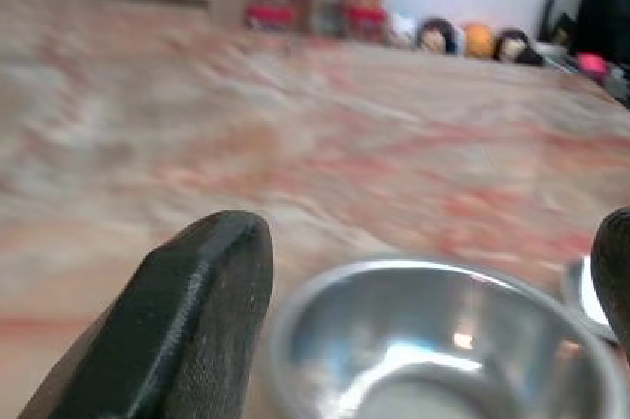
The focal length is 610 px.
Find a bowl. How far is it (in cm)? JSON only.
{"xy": [453, 379], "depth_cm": 25.0}
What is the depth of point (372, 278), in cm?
25.6
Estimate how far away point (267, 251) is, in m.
0.102
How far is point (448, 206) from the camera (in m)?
0.424
